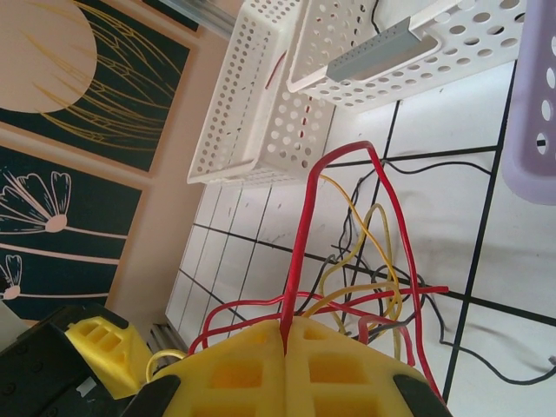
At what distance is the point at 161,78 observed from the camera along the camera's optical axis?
77.1 cm

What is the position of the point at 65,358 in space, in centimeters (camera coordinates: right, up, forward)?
(-13.7, -9.5, 22.0)

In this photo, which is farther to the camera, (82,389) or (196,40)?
(196,40)

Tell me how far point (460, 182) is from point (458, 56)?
0.086 metres

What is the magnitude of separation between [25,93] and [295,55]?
0.595 m

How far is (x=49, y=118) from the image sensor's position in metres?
0.669

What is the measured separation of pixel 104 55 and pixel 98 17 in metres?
0.075

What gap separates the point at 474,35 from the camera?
20.9cm

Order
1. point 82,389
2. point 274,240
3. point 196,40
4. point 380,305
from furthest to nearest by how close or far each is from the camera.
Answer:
point 196,40 → point 274,240 → point 380,305 → point 82,389

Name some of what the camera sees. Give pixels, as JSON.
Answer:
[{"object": "red cable", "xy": [300, 235]}]

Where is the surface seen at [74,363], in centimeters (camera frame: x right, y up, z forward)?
(-13.4, -9.9, 22.3)

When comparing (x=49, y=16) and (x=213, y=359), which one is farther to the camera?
(x=49, y=16)

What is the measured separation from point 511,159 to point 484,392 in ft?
0.444

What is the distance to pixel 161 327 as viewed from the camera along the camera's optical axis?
0.757 m

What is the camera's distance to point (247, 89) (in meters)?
0.601

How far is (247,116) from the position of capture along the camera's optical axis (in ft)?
1.969

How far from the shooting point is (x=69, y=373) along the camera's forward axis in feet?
0.724

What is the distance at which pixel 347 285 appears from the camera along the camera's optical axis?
30.0 cm
